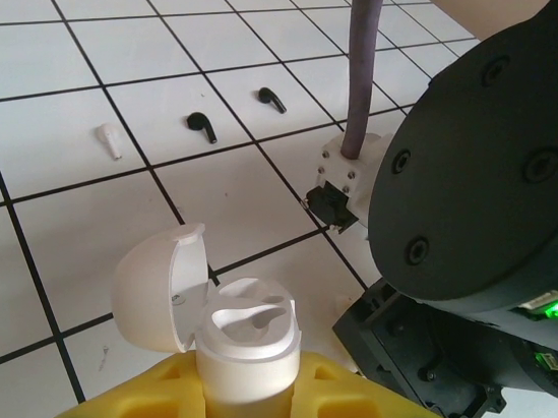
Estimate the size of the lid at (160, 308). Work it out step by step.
True size ≈ 2.7 cm
Endpoints: (160, 233), (160, 350)
Size in the image = 350 − 233 = 117 px
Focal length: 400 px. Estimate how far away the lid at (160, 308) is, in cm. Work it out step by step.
Depth = focal length × true size / size in the image = 400 × 2.7 / 117 = 9.2 cm
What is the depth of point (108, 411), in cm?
6.7
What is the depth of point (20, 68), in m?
0.333
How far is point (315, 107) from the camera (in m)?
0.407
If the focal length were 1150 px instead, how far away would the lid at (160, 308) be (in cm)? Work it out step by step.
Depth = focal length × true size / size in the image = 1150 × 2.7 / 117 = 26.5 cm
